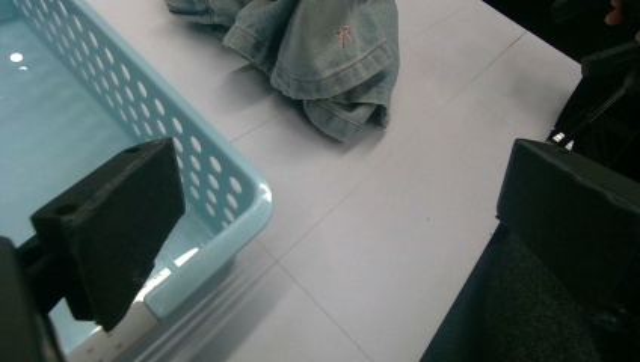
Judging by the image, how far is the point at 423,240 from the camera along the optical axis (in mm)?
255

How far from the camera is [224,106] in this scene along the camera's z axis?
10.72 inches

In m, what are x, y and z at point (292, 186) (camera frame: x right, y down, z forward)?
(-0.021, 0.004, 0.249)

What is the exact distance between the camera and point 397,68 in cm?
28.7

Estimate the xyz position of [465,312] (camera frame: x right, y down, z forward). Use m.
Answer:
(0.109, 0.099, 0.243)

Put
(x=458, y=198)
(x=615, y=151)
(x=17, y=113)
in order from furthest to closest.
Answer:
(x=615, y=151) > (x=458, y=198) > (x=17, y=113)

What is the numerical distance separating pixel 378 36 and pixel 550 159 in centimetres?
21.6

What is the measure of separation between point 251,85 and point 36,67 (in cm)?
15.6

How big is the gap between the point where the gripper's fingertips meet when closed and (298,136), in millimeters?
173

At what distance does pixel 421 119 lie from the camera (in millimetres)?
333

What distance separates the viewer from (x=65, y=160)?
0.209m

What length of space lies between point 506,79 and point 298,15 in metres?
0.333

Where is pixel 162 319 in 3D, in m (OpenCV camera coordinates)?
(-0.053, 0.046, 0.109)

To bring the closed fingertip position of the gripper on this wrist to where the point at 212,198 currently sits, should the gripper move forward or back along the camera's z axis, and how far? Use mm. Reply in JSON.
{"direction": "forward", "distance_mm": 78}

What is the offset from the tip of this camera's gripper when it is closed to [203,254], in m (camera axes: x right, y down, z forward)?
(-0.049, 0.032, 0.016)

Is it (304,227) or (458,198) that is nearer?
(304,227)

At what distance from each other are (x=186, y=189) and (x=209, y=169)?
0.047 meters

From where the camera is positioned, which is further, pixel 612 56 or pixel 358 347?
pixel 612 56

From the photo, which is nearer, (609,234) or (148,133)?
(609,234)

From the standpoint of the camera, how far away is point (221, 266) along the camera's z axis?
125 millimetres

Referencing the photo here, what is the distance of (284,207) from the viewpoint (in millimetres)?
238

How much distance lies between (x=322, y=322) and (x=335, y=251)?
0.158 feet

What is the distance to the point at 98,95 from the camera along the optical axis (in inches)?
8.95

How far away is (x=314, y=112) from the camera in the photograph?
0.865 feet

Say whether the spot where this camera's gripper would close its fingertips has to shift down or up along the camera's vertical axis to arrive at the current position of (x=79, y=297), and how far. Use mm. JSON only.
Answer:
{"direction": "down", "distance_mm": 25}

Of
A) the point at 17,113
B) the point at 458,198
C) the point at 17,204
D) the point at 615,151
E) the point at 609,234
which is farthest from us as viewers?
the point at 615,151

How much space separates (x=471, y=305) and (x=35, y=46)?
1.267 feet
